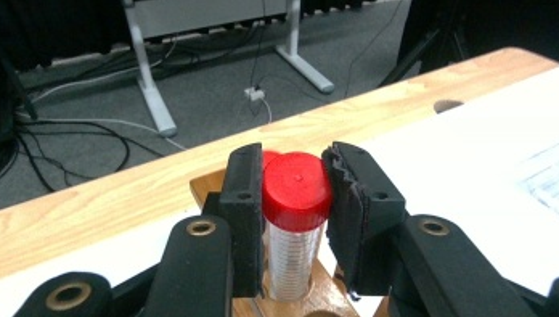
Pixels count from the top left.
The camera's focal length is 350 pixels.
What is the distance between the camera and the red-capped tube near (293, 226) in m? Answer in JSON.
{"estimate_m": 0.088}
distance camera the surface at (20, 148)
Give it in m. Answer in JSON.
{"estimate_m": 1.280}
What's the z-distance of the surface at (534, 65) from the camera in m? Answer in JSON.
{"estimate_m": 0.544}
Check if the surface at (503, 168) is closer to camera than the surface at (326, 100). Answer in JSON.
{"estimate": true}
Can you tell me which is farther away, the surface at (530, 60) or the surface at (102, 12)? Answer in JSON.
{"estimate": "surface at (102, 12)"}
